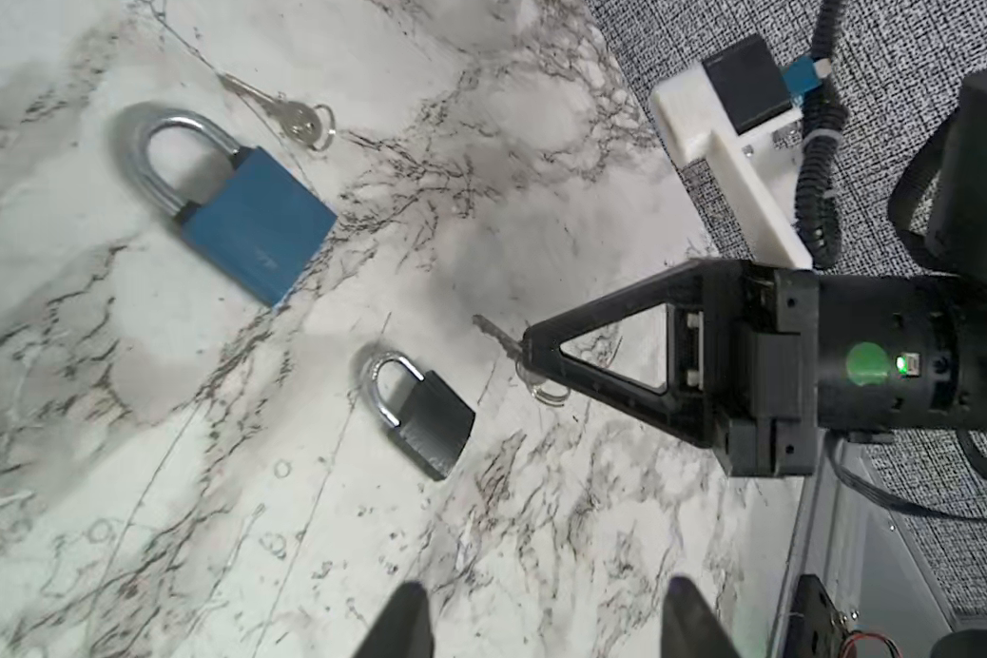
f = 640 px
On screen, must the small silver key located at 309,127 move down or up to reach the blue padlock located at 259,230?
Down
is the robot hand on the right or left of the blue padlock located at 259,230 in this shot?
Right
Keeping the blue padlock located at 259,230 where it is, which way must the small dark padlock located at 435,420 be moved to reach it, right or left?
Left
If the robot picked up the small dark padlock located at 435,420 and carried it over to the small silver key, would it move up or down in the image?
Up
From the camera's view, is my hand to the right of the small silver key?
Yep
